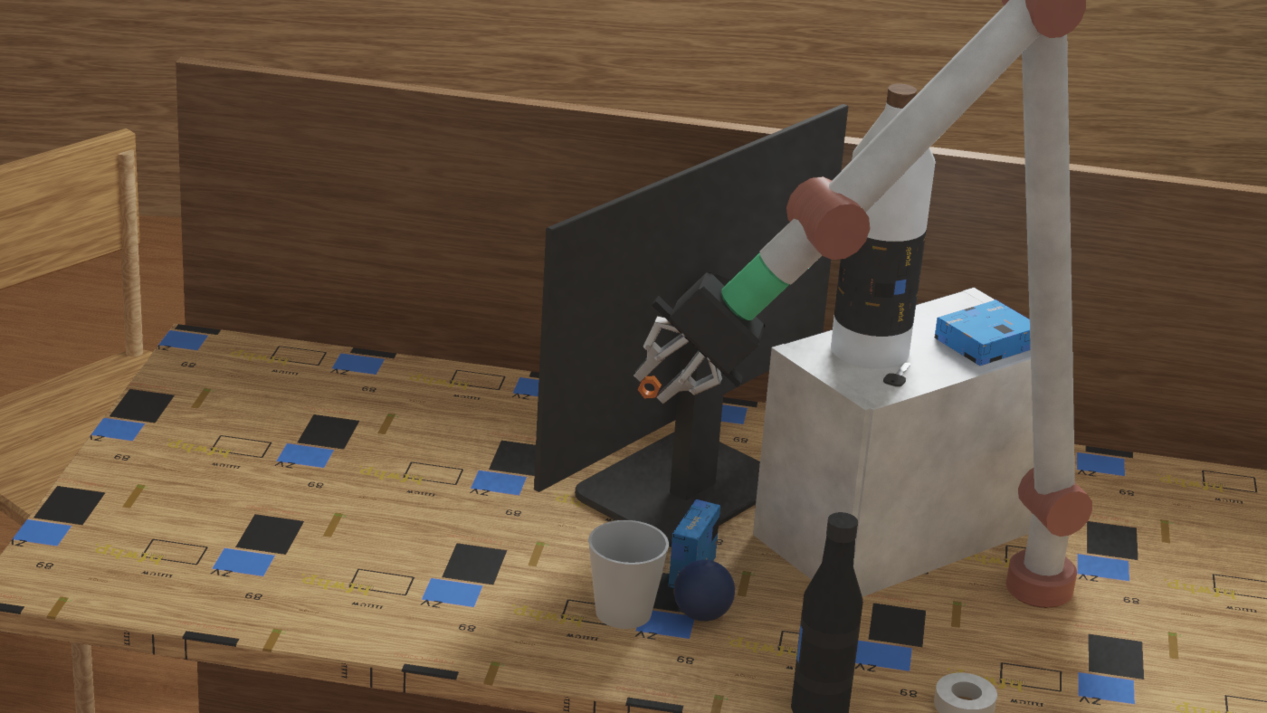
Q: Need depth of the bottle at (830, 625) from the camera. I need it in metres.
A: about 2.30 m
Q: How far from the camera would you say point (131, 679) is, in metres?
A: about 3.78 m
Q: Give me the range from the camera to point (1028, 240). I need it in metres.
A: about 2.37 m
